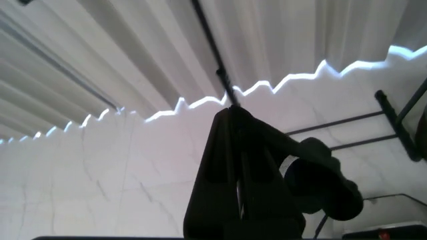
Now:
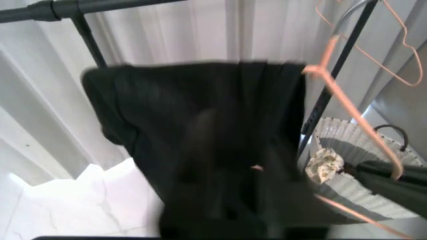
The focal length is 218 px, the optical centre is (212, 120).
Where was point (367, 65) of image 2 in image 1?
out of view
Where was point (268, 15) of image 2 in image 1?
out of view
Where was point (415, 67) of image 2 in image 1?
out of view
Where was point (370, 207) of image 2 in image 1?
out of view
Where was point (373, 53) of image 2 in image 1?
out of view
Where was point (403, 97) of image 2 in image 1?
out of view
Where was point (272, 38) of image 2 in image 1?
out of view
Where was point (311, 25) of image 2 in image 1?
out of view
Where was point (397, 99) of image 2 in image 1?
out of view
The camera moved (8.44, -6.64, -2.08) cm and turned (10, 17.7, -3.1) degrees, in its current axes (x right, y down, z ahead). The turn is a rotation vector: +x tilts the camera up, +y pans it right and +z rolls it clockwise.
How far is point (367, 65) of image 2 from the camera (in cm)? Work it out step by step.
Match in image 1: out of view, so can't triangulate
Estimated depth ≈ 138.3 cm
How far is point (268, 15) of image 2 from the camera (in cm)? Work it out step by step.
Match in image 1: out of view, so can't triangulate
Estimated depth ≈ 94.3 cm
